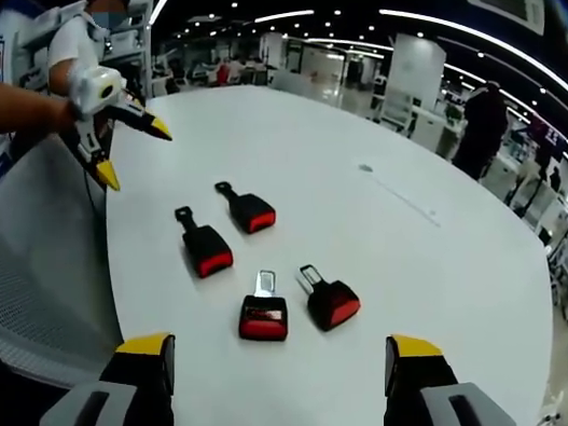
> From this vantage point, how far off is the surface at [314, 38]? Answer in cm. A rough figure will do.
Maybe 453 centimetres.
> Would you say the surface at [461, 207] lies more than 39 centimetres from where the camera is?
yes
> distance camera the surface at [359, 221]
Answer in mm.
It's roughly 407 millimetres from the lens.
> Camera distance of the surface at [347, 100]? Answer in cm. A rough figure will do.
Maybe 474 centimetres.
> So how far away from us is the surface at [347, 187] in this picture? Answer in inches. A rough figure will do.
20 inches, roughly.
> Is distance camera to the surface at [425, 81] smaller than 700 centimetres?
yes
